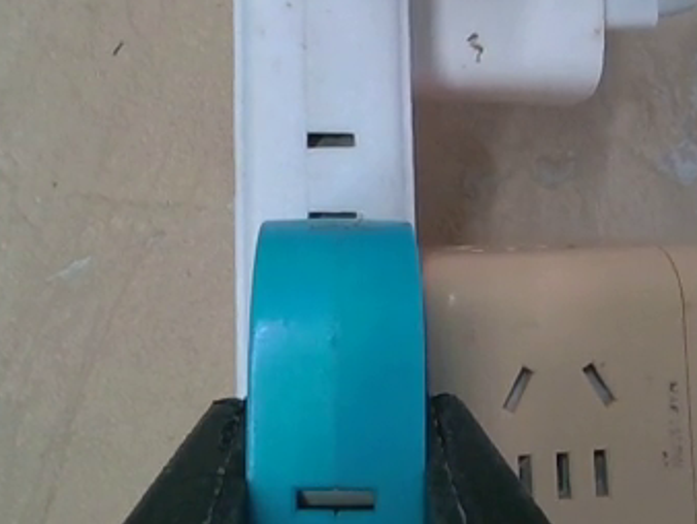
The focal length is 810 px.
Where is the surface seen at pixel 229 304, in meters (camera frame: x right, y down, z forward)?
(-0.030, 0.010, 0.209)

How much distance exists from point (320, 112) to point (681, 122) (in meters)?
0.147

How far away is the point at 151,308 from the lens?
0.671ft

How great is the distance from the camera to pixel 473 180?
0.223 metres

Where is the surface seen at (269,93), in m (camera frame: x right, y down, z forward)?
(-0.013, -0.028, 0.132)

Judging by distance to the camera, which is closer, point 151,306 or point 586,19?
point 586,19

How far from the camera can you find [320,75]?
0.437ft

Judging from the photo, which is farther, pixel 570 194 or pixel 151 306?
pixel 570 194

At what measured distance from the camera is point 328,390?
0.087 meters

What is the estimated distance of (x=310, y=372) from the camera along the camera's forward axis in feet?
0.288

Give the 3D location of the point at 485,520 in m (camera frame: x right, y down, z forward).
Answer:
(0.011, 0.021, 0.071)

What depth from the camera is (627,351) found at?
141mm

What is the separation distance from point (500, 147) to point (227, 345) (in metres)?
0.092

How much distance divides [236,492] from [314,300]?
0.021 m

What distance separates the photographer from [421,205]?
0.220 metres

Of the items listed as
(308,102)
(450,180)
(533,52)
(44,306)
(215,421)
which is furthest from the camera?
(450,180)

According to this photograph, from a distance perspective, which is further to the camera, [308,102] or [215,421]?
[308,102]

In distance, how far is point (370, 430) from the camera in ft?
0.285

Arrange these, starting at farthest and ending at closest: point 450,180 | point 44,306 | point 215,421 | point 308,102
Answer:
1. point 450,180
2. point 44,306
3. point 308,102
4. point 215,421

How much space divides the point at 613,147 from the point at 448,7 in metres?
0.096

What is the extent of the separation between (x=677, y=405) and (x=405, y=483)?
75 mm

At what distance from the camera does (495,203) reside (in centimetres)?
22.4

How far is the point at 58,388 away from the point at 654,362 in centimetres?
13.7
